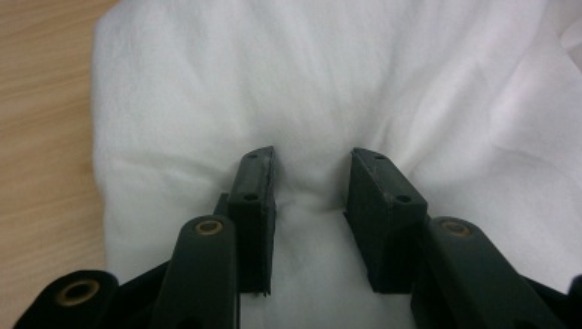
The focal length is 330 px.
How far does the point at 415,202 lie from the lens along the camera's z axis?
74 mm

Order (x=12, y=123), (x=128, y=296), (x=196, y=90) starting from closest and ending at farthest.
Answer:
(x=128, y=296), (x=196, y=90), (x=12, y=123)

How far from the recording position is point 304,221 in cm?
11.2

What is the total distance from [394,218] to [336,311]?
1.26 inches

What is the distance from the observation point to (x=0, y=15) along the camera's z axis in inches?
8.26

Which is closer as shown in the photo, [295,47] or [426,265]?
[426,265]

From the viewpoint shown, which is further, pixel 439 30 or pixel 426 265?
pixel 439 30

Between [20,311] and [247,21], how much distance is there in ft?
0.43

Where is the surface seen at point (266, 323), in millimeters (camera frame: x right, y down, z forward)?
(-7, 43, 87)

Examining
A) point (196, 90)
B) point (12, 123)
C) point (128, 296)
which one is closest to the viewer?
point (128, 296)

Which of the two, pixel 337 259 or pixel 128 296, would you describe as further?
pixel 337 259

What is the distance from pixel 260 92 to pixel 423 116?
0.06 m

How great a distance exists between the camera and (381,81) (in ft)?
0.34

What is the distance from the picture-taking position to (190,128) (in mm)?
96

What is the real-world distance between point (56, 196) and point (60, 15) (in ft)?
0.48

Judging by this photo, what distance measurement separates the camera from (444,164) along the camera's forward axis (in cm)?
12.2

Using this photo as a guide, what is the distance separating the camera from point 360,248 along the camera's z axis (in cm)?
9.5

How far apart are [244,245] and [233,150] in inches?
1.34

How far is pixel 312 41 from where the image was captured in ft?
0.33

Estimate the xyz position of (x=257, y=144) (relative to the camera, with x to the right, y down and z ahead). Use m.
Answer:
(-0.010, -0.006, 0.103)

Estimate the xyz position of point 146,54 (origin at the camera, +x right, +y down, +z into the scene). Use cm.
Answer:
(-4.3, -3.3, 9.6)

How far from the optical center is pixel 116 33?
9.9 cm

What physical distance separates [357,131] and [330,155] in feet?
0.04
